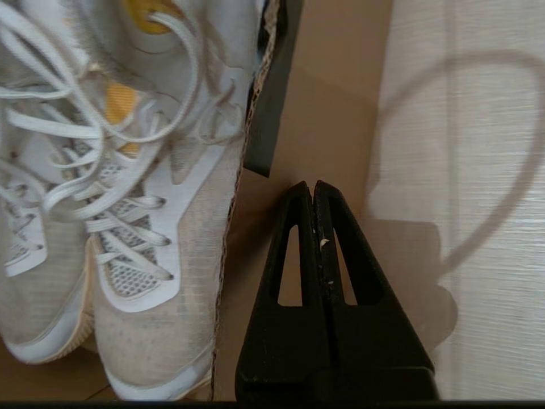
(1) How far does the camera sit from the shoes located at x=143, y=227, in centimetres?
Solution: 13.3 cm.
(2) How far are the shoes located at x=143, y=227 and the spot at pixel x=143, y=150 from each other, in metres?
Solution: 0.030 m.
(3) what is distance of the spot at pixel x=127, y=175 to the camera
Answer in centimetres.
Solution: 12.3 cm.
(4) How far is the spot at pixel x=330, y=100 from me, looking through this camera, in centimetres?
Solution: 15.4 cm.
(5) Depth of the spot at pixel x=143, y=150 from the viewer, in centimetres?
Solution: 11.9 cm.
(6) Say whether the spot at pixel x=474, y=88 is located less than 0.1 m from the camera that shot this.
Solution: Nope.
